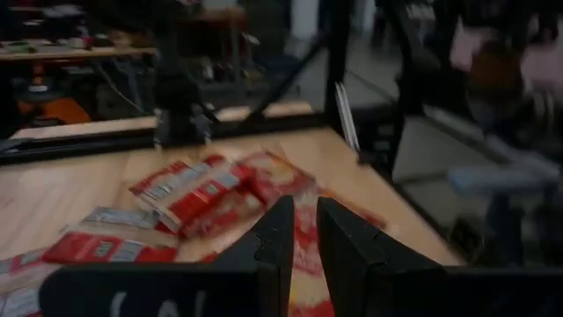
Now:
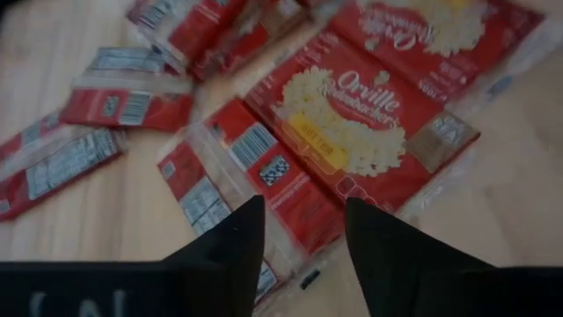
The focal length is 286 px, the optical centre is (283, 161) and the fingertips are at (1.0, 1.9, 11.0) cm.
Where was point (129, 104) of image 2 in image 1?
[122, 249]
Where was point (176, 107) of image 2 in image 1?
[164, 256]
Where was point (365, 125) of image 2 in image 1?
[307, 273]
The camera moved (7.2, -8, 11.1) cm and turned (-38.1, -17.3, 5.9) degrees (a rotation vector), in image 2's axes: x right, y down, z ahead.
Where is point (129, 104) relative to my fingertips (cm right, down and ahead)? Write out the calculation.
In image 1: (122, 249)
Lens distortion: small
Without the rotation = (122, 249) rotated by (38.1, 17.3, -5.9) degrees = (222, 62)
Shift in x = 222 - 129 = 93 px
Pixels from centre = 222 - 283 = -61 px
Depth = (focal length * move right - pixels from centre * move ahead) / shift = (286 * 7.2 - (-61) * 11.1) / 93 = (2059.2 - (-677.1)) / 93 = 2736.3 / 93 = 29.4 cm
Right of the camera = (x - centre x) * depth / focal length = (129 - 283) * 29.4 / 286 = -15.8 cm
Down from the camera = (y - centre y) * depth / focal length = (104 - 161) * 29.4 / 286 = -5.9 cm
From the fingertips = (right, down, depth) - fingertips = (-15.8, -5.9, 29.4) - (1.0, 1.9, 11.0) = (-16.8, -7.8, 18.4) cm
Is that point where the fingertips would close? no
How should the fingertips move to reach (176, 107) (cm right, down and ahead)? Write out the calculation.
In image 1: (164, 256)
Lens distortion: small
Without the rotation = (164, 256) rotated by (38.1, 17.3, -5.9) degrees = (259, 64)
Shift in x = 259 - 176 = 83 px
Pixels from centre = 259 - 283 = -24 px
Depth = (focal length * move right - pixels from centre * move ahead) / shift = (286 * 7.2 - (-24) * 11.1) / 83 = (2059.2 - (-266.4)) / 83 = 2325.6 / 83 = 28.0 cm
Right of the camera = (x - centre x) * depth / focal length = (176 - 283) * 28.0 / 286 = -10.5 cm
Down from the camera = (y - centre y) * depth / focal length = (107 - 161) * 28.0 / 286 = -5.3 cm
From the fingertips = (right, down, depth) - fingertips = (-10.5, -5.3, 28.0) - (1.0, 1.9, 11.0) = (-11.5, -7.2, 17.0) cm
Is that point where the fingertips would close? no
